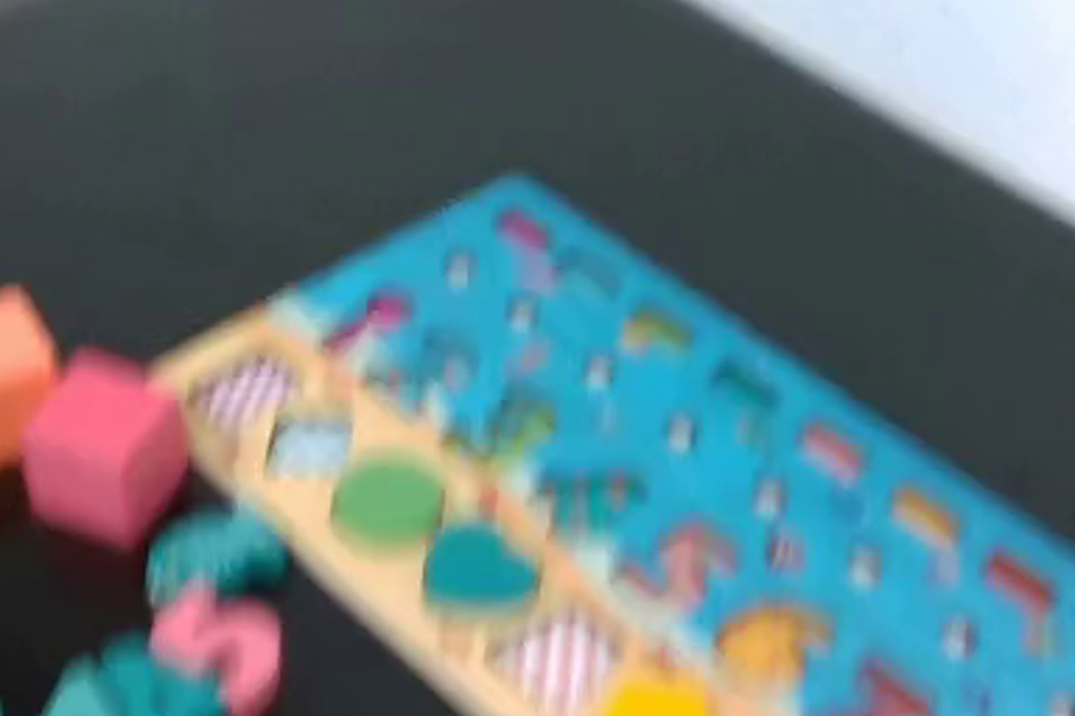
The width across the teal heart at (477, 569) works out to 3 centimeters.
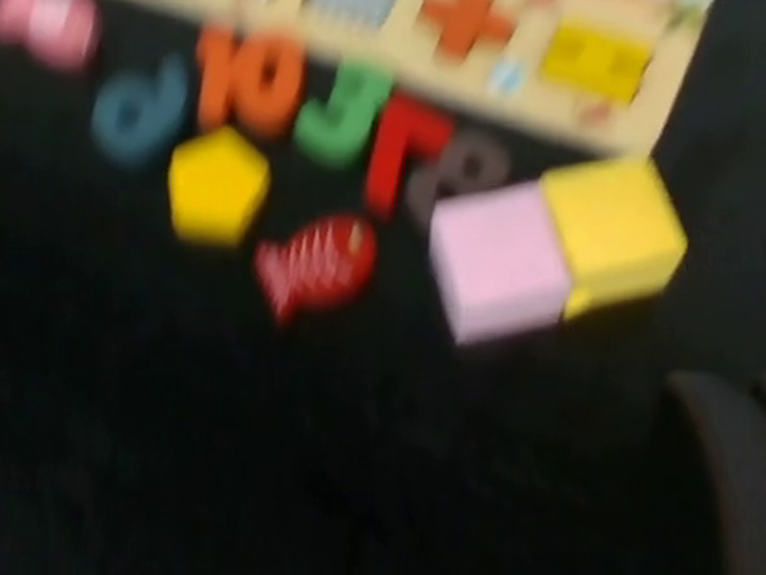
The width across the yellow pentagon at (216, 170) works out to 4 centimeters.
